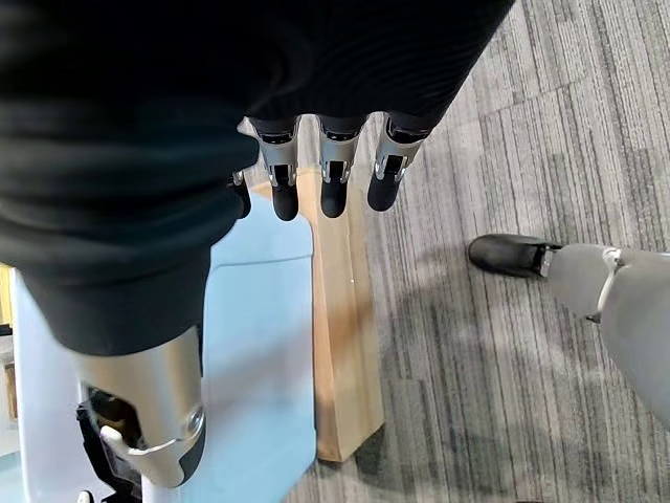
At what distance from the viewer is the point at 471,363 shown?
0.575m

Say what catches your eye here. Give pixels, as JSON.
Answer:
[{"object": "wooden block", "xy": [335, 313]}, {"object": "box wall", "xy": [262, 346]}]

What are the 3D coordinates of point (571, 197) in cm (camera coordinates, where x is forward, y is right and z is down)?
(52.2, 40.0, -11.1)

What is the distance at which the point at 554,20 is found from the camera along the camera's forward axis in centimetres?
53.5

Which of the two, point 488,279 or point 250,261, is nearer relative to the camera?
point 250,261

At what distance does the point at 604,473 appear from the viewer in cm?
50.1

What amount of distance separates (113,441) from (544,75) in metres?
0.721

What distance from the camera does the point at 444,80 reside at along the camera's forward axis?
0.260ft

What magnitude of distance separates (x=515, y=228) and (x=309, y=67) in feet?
1.924

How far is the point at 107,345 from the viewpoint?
0.203ft

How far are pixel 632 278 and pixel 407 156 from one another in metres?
0.219

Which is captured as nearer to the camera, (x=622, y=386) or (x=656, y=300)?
(x=656, y=300)

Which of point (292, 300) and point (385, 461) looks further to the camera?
point (385, 461)

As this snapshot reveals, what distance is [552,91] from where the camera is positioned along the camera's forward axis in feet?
1.758

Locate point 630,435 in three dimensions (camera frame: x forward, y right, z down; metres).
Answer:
(0.487, 0.471, 0.253)

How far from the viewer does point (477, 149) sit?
22.81 inches

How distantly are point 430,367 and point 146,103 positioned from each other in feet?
2.098

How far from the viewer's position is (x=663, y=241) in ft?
1.550
